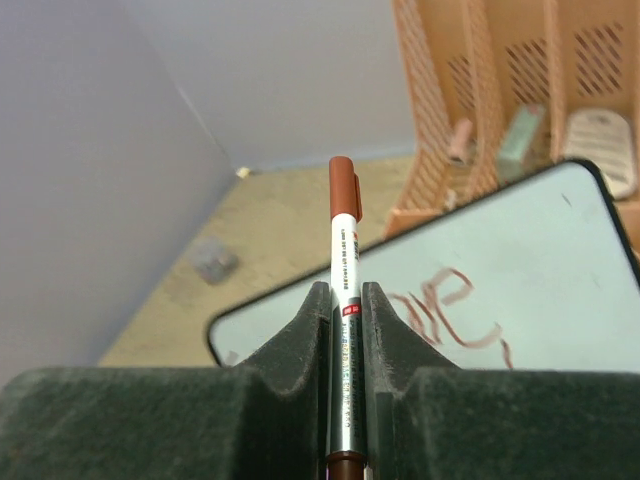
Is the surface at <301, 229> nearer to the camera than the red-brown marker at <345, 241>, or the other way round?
The red-brown marker at <345, 241>.

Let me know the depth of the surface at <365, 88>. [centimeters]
Maybe 68.7 cm.

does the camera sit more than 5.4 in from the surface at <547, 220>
yes

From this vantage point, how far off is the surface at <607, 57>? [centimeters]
It's roughly 50.1 cm from the lens.

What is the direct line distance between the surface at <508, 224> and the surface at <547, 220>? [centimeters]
Best guess: 2.5 cm.

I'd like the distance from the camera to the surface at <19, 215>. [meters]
About 0.629 m from the camera.

